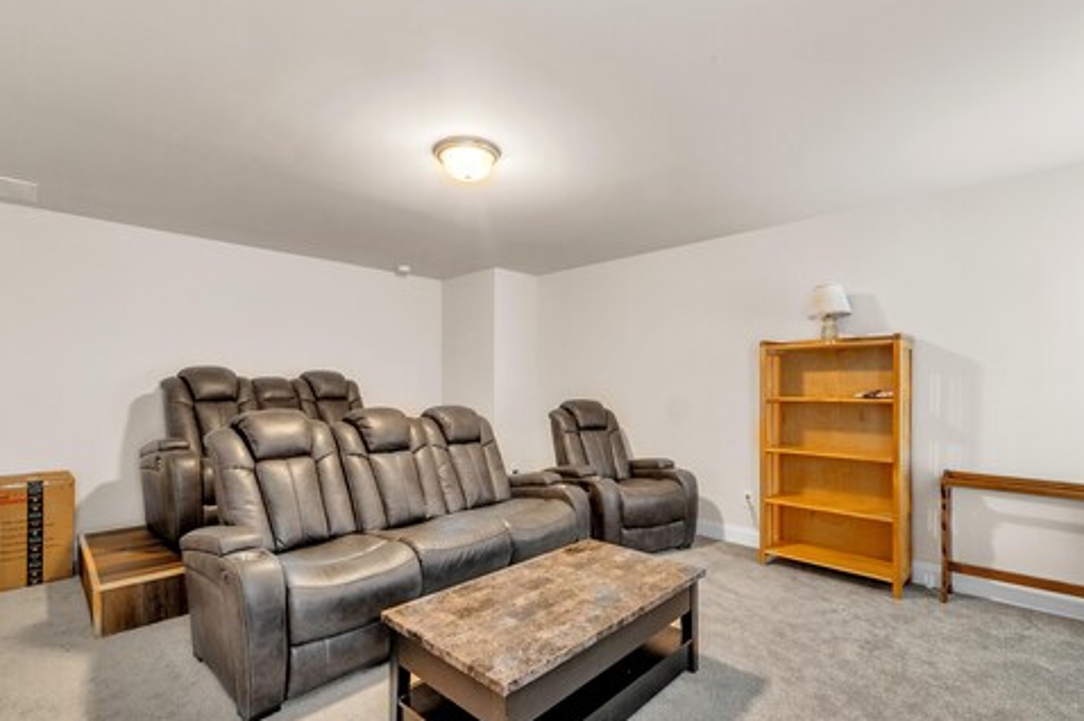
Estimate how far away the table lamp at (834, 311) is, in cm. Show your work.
Edge pixels: (831, 282), (831, 340)
Actual span ≈ 37.8 cm
Span in pixels = 340 - 282 = 58 px
Focal length ≈ 550 px
Depth = focal length * actual span / span in pixels = 550 * 37.8 / 58 = 358.4 cm
